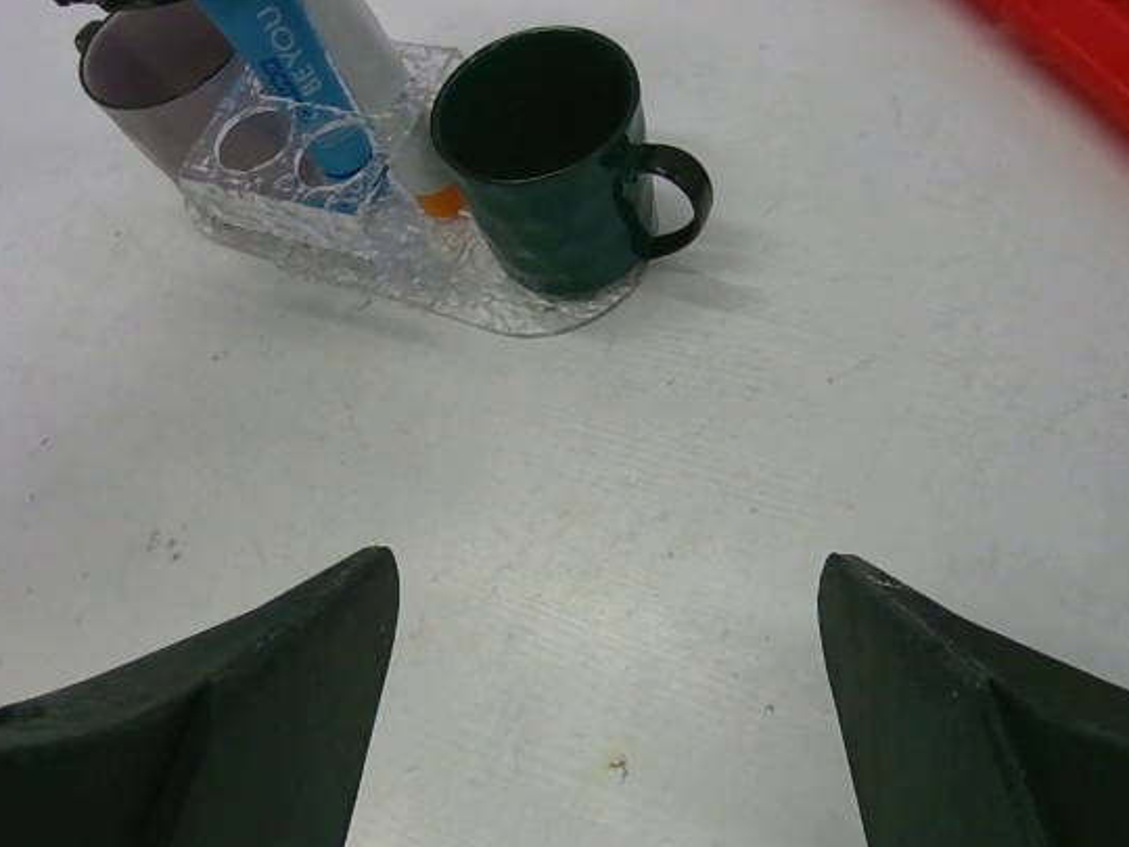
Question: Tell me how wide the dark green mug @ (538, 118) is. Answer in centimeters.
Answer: 8.1 centimeters.

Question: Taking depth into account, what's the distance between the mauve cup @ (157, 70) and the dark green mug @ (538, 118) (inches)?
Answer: 8.6 inches.

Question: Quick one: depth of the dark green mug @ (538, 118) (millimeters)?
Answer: 385 millimeters.

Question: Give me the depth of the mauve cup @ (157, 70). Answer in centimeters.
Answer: 43.3 centimeters.

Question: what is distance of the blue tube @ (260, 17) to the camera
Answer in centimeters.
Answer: 34.4 centimeters.

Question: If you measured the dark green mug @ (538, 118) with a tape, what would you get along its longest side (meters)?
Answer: 0.113 meters.

